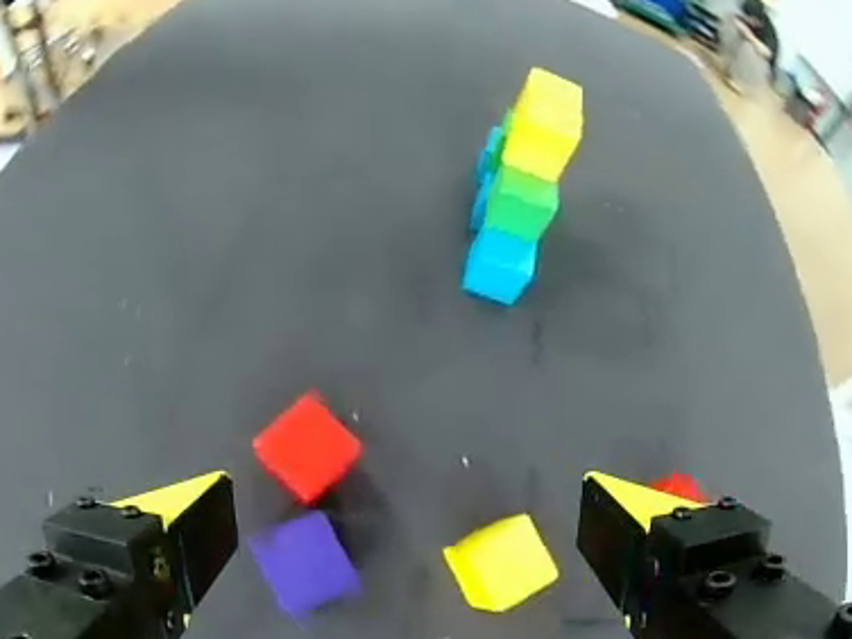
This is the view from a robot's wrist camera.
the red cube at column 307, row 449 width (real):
4 cm
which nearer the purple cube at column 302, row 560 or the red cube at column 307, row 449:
the purple cube
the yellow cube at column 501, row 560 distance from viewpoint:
16 cm
